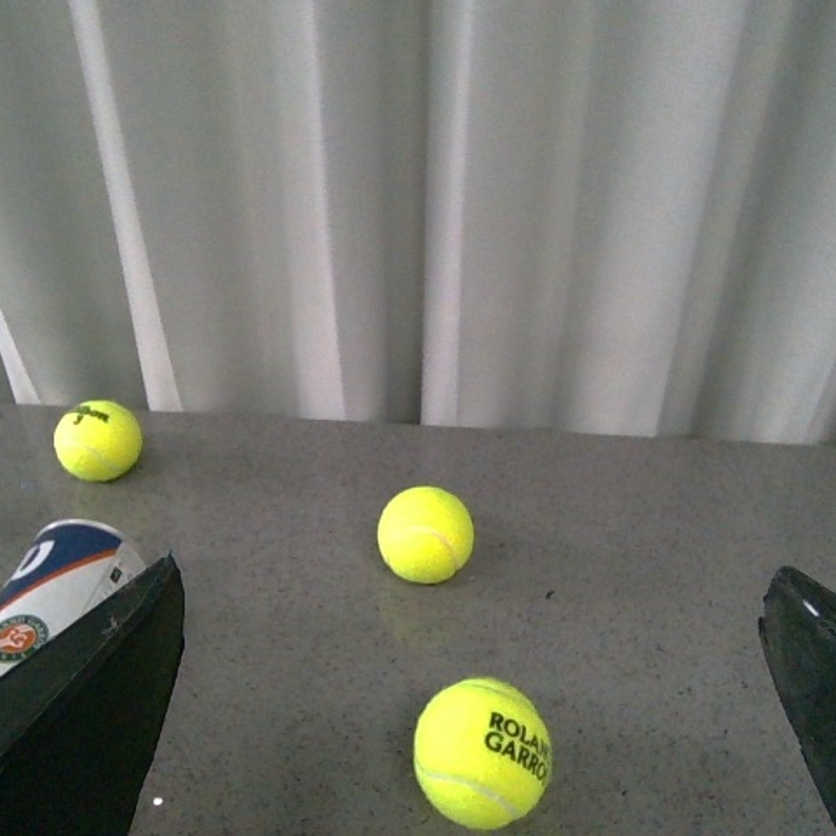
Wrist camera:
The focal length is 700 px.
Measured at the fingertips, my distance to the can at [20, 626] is 0.325 m.
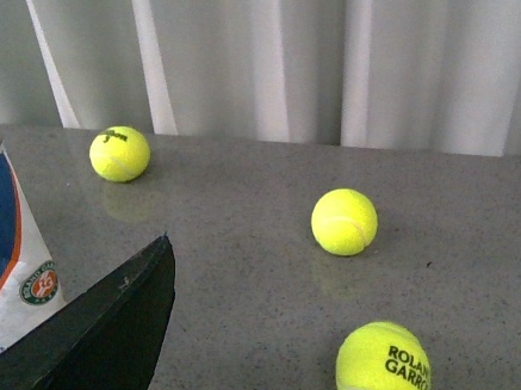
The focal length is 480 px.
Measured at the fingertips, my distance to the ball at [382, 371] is 0.251 m.
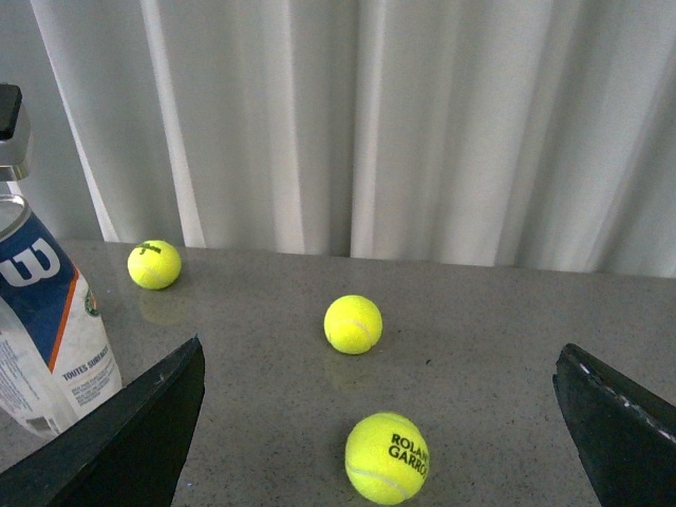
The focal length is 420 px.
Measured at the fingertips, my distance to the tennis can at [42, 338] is 0.258 m.
